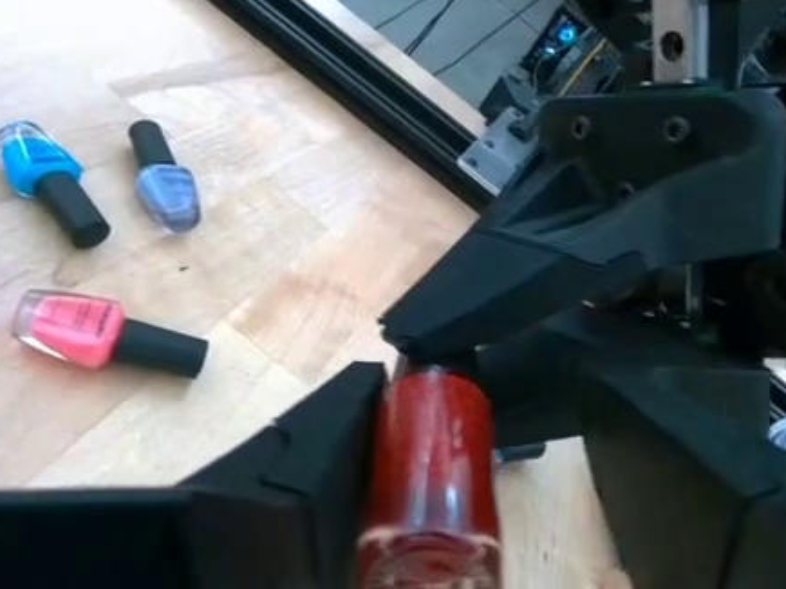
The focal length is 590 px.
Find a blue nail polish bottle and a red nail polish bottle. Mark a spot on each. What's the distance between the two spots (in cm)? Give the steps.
Blue nail polish bottle: pixel (167, 188), depth ~ 26.4 cm
Red nail polish bottle: pixel (74, 326), depth ~ 19.7 cm
Difference in the image plane ~ 5.6 cm
Depth difference = 26.4 - 19.7 = 6.7 cm
Distance = sqrt(difference in the image plane**2 + depth difference**2) = sqrt(5.6**2 + 6.7**2) = 8.7 cm
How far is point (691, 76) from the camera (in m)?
0.126
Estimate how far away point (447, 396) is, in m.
0.084
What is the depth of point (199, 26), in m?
0.408
